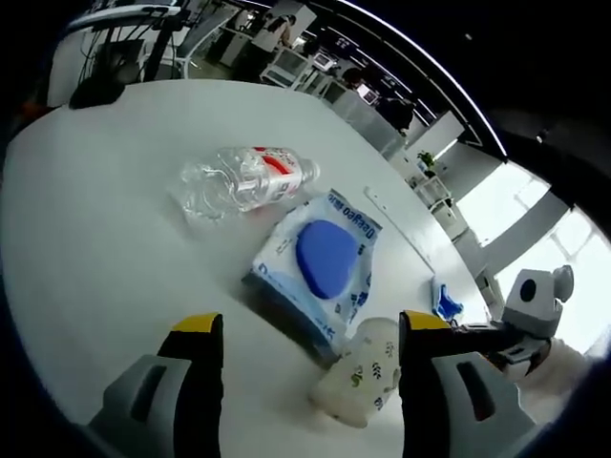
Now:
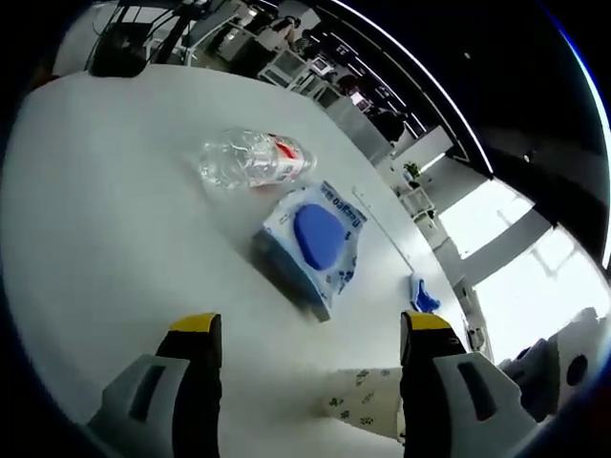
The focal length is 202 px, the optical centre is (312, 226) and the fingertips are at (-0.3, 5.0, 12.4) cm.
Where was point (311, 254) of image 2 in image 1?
[317, 284]
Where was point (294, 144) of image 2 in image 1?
[289, 155]
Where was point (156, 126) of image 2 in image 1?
[136, 157]
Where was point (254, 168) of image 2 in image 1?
[240, 193]
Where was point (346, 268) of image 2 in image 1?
[359, 289]
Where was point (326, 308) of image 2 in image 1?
[332, 348]
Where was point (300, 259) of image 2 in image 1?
[303, 292]
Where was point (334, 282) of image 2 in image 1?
[345, 311]
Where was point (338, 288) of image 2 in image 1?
[349, 317]
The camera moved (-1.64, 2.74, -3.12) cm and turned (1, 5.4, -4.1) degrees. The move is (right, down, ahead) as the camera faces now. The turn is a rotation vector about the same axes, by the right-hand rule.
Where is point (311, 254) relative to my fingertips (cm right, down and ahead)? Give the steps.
Match in image 1: (317, 284)
Lens distortion: small
Corrected for the turn = (317, 284) rotated by (-1, -5.4, 4.1) degrees = (294, 288)
Disparity in y = 288 − 254 = 34 px
Pixels from centre = 288 − 226 = 62 px
Depth = (focal length × move down − pixels from centre × move ahead) ÷ disparity = (202 × 2.74 − 62 × (-3.12)) ÷ 34 = (553.48 − (-193.44)) ÷ 34 = 746.92 ÷ 34 = 22.0 cm
Right of the camera = (x − centre x) × depth ÷ focal length = (311 − 312) × 22.0 ÷ 202 = -0.1 cm
Down from the camera = (y − centre y) × depth ÷ focal length = (254 − 226) × 22.0 ÷ 202 = 3.0 cm
Offset = (right, down, depth) − fingertips = (-0.1, 3.0, 22.0) − (-0.3, 5.0, 12.4) = (0.2, -2.0, 9.6) cm
Between the fingers? no
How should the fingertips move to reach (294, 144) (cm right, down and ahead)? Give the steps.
Match in image 1: (289, 155)
Lens distortion: small
Corrected for the turn = (289, 155) rotated by (-1, -5.4, 4.1) degrees = (275, 156)
Disparity in x = 275 − 294 = -19 px
Pixels from centre = 275 − 312 = -37 px
Depth = (focal length × move right − pixels from centre × move ahead) ÷ disparity = (202 × (-1.64) − (-37) × (-3.12)) ÷ (-19) = (-331.28 − 115.44) ÷ (-19) = -446.72 ÷ (-19) = 23.5 cm
Right of the camera ≈ -2.2 cm
Down from the camera ≈ -10.2 cm
Offset = (right, down, depth) − fingertips = (-2.2, -10.2, 23.5) − (-0.3, 5.0, 12.4) = (-1.9, -15.2, 11.1) cm
Between the fingers? no
